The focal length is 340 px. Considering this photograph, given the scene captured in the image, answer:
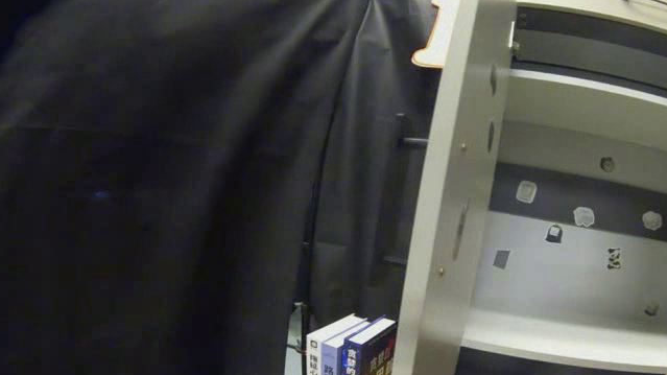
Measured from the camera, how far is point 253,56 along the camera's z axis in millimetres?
594

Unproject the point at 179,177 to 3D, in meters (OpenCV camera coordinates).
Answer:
(-0.274, -0.032, 0.542)

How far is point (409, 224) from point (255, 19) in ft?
1.982

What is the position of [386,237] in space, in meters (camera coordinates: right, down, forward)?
(0.122, 0.131, 0.754)

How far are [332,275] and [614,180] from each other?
0.670 metres

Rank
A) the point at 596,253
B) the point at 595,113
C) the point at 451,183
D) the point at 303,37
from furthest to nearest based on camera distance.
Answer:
the point at 303,37, the point at 596,253, the point at 595,113, the point at 451,183

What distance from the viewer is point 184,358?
1.848ft

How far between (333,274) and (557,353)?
54.3 centimetres

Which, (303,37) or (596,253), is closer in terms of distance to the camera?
(596,253)

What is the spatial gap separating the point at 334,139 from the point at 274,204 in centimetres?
21.4

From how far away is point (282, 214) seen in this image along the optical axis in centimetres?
70.8

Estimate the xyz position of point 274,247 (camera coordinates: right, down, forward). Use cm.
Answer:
(-13.2, 13.8, 70.5)

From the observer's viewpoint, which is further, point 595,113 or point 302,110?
point 302,110

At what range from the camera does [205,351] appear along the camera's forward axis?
604 mm

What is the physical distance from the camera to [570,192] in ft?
1.753

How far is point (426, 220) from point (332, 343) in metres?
0.465

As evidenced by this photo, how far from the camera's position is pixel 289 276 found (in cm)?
72.1

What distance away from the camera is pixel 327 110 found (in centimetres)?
74.5

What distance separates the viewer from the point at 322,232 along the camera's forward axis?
2.520 feet

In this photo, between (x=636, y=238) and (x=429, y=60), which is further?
(x=429, y=60)

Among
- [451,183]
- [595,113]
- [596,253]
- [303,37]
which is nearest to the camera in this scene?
[451,183]

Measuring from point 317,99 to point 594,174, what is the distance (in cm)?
61.3

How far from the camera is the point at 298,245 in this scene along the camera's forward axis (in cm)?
73.2
